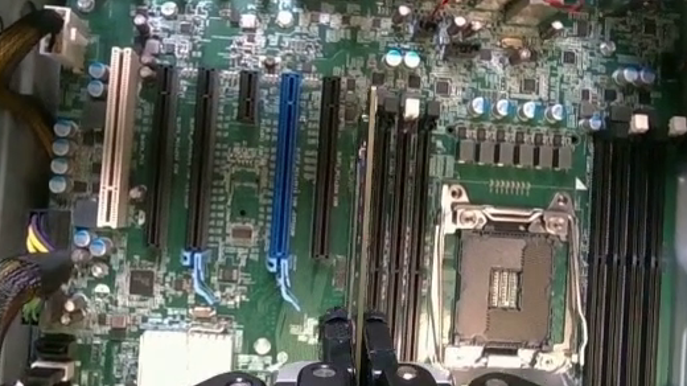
the bare CPU socket depth estimate:
26 centimetres
the bare CPU socket grasp width:
5 centimetres
